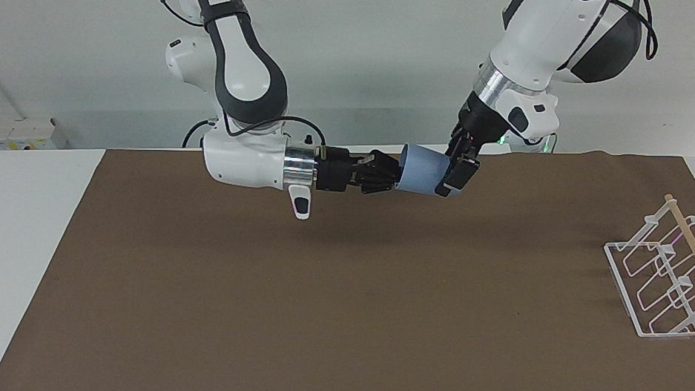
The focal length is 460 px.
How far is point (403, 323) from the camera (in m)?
0.953
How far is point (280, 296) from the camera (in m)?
0.986
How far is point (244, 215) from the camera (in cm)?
111.1
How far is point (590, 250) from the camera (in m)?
1.060
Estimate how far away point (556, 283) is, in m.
1.010
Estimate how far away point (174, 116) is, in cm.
186.6
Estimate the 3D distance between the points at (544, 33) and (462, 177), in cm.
21.5
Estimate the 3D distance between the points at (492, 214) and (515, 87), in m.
0.574
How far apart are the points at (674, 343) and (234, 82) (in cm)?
96.3
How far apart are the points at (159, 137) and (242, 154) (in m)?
1.479
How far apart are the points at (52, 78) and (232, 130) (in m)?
1.479
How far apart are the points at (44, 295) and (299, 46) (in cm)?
114.7
